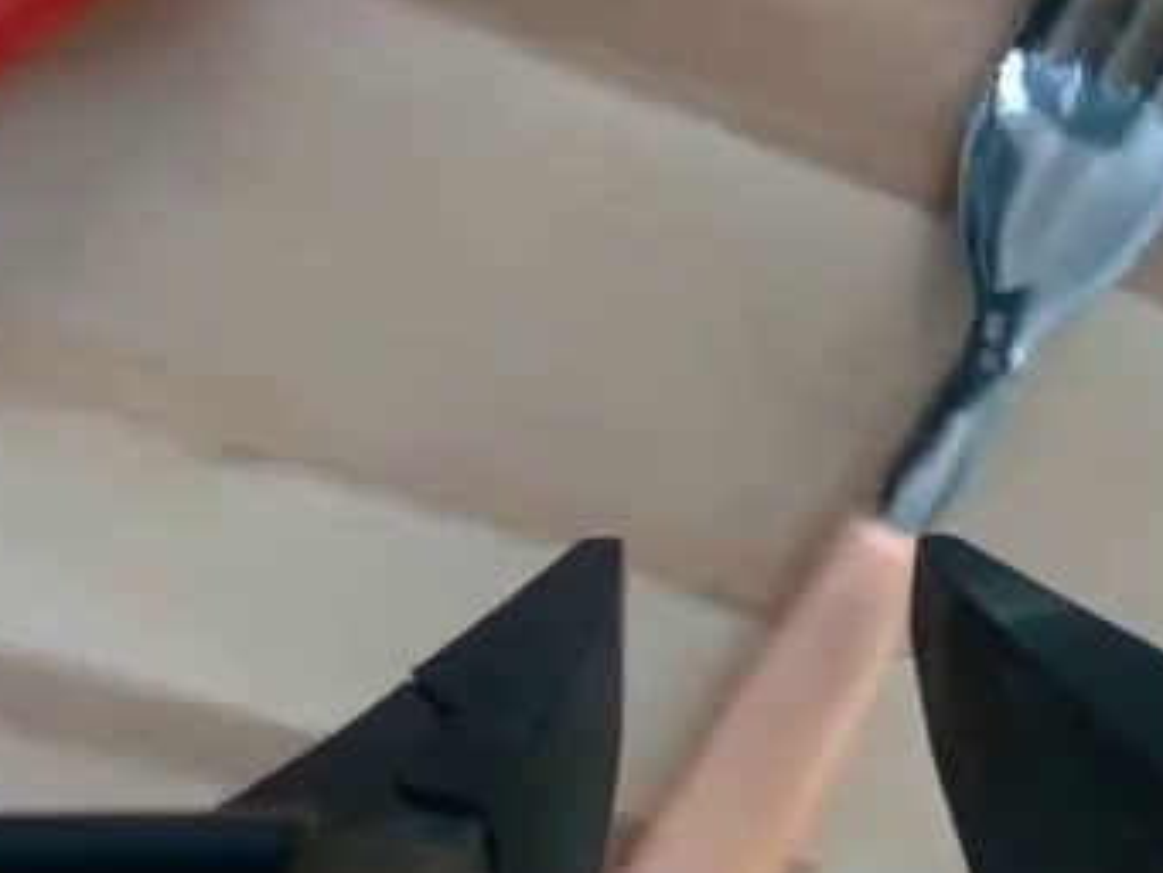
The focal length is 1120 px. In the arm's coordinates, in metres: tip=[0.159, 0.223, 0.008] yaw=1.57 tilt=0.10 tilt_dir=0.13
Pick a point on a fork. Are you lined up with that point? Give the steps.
Fork: pixel (1089, 117)
Where the gripper would land: (766, 468)
Gap right in the picture ≈ 0.032 m
Gap up in the picture ≈ 0.040 m
Picture right, in the arm's axes = (cos(yaw), sin(yaw)) = (cos(1.57), sin(1.57)) = (0.001, 1.000)
Picture up, in the arm's axes = (-sin(yaw), cos(yaw)) = (-1.000, 0.001)
Move = gap right × picture right + gap up × picture up = 0.032 × (0.001, 1.000) + 0.040 × (-1.000, 0.001) = (-0.040, 0.032) m
Target = tip + move = (0.159, 0.223) + (-0.040, 0.032) = (0.119, 0.255) m
Length of the move = √((-0.040)² + 0.032²) = 0.051 m
Lined up (within 0.02 m)? 0.051 ≥ 0.02, so no
